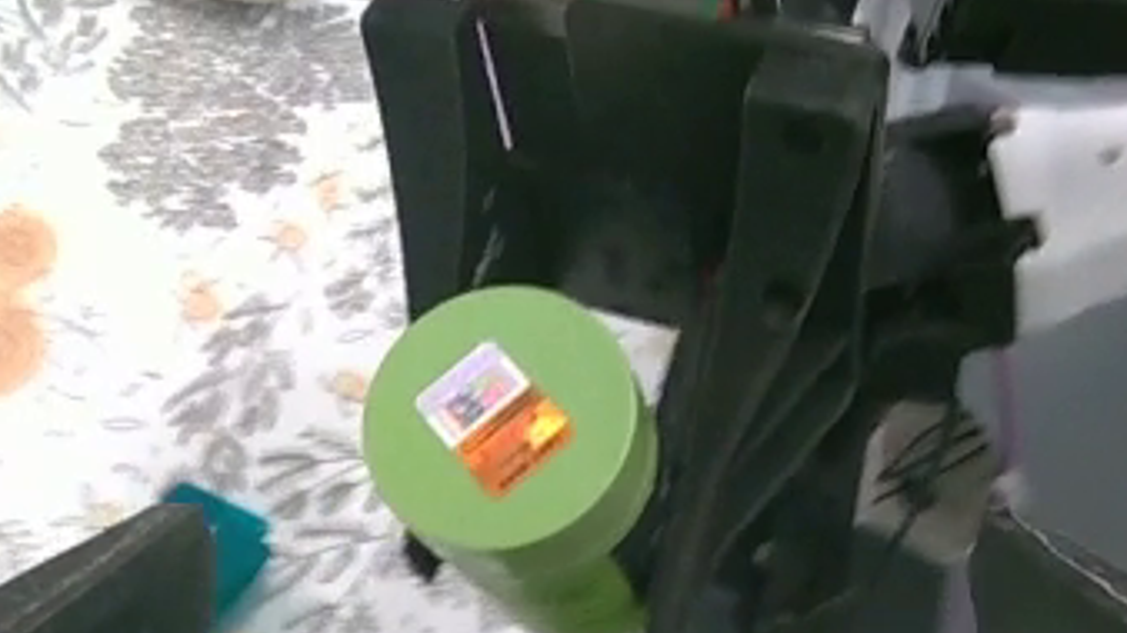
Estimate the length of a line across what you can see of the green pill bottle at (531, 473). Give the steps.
Actual size ≈ 5.0 cm
Endpoints: (368, 473), (655, 473)
Size in pixels = 655 − 368 = 287 px
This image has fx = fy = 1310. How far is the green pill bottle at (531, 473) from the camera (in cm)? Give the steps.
Depth = focal length × actual size / size in pixels = 1310 × 5.0 / 287 = 22.8 cm
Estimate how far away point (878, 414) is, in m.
0.523
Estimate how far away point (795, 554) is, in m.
0.513
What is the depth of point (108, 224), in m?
0.481
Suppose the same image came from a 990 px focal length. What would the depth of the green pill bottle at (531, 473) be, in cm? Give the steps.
Depth = focal length × actual size / size in pixels = 990 × 5.0 / 287 = 17.2 cm
